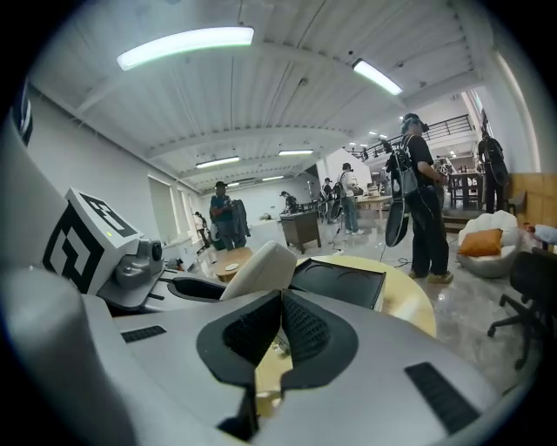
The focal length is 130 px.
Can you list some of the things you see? People, tables, a black tray, an office chair, ceiling lights, a cushioned seat.
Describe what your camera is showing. A wide fisheye view past a gripper shows a round table with a black tray on it, in a bright white-walled room where several people are standing.
So how far away from us is the point at 261,266 in this picture? ~0.13 m
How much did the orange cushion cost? I can't tell its price from the image.
